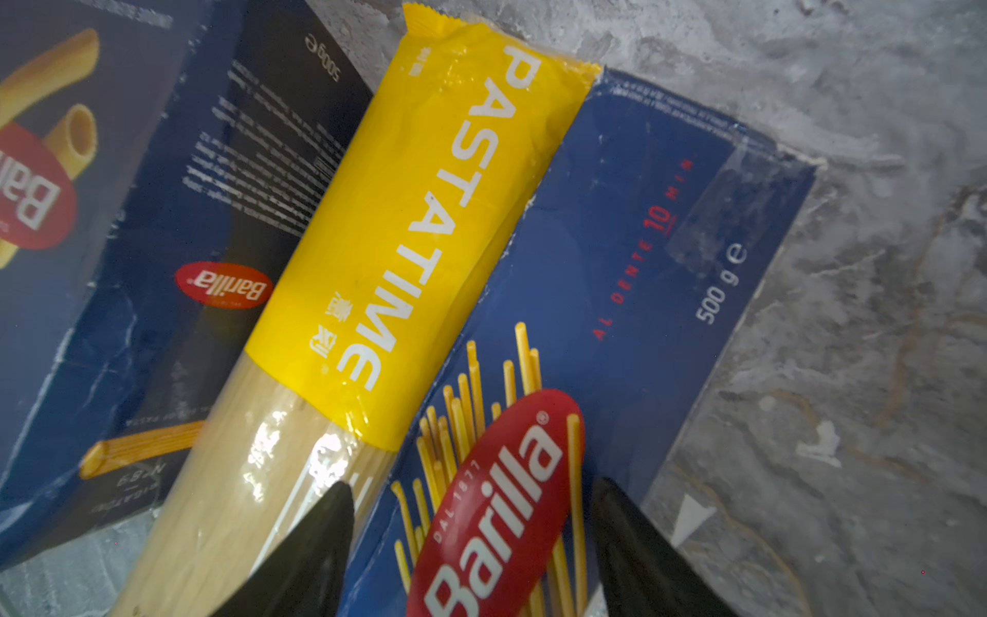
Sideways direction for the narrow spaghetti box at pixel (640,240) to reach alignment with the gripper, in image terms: left.
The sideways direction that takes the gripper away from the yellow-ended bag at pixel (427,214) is right.
